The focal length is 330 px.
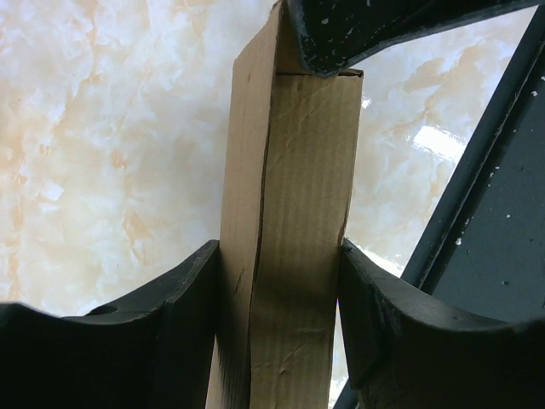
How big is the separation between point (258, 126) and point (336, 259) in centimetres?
5.6

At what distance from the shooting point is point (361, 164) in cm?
21.7

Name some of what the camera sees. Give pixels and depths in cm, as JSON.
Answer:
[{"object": "paper box", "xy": [298, 145], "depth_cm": 11.7}]

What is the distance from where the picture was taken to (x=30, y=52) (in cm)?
23.8

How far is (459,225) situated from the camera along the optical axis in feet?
0.694

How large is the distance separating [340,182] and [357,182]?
0.333 ft

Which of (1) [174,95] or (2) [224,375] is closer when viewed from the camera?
(2) [224,375]

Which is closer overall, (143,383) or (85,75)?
(143,383)

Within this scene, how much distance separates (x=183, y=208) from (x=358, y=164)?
0.122 meters

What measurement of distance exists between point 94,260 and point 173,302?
0.191 m

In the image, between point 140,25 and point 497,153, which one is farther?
point 140,25

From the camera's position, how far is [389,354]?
0.074 m

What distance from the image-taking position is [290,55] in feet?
0.356

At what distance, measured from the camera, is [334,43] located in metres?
0.094

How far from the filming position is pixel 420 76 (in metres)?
0.212

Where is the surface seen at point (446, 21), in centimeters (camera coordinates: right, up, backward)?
(4.0, 4.3, -7.8)

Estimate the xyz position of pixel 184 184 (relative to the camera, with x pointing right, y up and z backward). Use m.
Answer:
(-0.064, 0.014, -0.229)

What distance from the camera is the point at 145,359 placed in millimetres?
64
